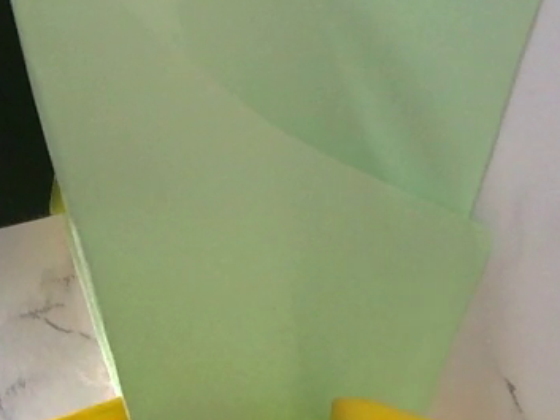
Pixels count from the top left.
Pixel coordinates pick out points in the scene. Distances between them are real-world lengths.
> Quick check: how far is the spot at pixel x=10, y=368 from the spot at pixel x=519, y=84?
roughly 11.2 centimetres
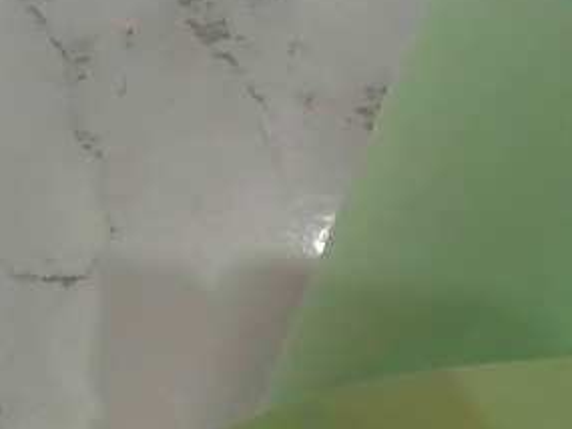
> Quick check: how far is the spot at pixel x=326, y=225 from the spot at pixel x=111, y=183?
roughly 3.8 centimetres
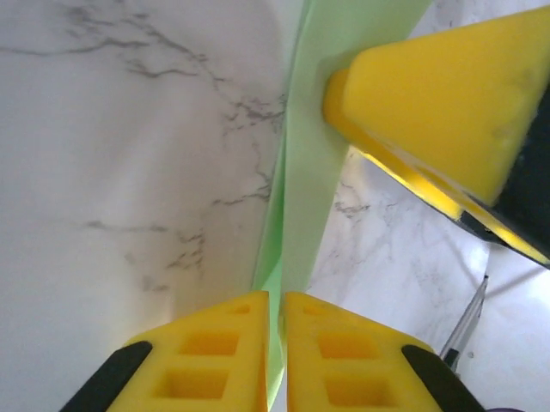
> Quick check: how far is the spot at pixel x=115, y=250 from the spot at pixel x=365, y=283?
roughly 12.6 centimetres
